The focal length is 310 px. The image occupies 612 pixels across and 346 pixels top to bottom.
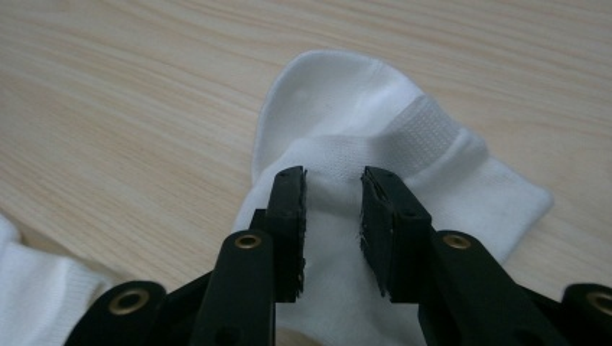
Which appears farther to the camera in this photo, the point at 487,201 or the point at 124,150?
the point at 124,150

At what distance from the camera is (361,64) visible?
0.408 ft

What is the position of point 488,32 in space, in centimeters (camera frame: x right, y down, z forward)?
(8.6, -6.6, 14.6)

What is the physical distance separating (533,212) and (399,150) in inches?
1.92

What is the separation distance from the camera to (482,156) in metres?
0.096

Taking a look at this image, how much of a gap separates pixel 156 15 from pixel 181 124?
7.9 cm

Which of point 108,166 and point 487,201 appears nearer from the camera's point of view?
point 487,201

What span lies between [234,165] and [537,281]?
0.115 meters

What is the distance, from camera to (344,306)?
8.5 centimetres

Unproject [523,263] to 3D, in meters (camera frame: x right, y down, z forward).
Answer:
(0.071, 0.030, 0.102)

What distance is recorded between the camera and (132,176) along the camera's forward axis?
0.433ft

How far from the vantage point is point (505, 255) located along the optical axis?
3.68 inches

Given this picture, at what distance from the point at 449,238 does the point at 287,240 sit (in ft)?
0.117

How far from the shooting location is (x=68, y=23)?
0.584 ft

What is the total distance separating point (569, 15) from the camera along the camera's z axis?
14.6 cm

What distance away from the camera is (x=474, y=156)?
0.095 meters

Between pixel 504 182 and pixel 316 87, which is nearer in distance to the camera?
pixel 504 182

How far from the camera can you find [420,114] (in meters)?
0.095

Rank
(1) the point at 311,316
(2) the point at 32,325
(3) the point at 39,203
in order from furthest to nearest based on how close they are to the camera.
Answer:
(3) the point at 39,203
(2) the point at 32,325
(1) the point at 311,316

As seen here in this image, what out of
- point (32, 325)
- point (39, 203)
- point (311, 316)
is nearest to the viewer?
point (311, 316)

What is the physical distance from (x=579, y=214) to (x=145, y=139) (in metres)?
0.172

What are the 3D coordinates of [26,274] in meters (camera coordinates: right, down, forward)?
(-0.100, 0.036, 0.111)
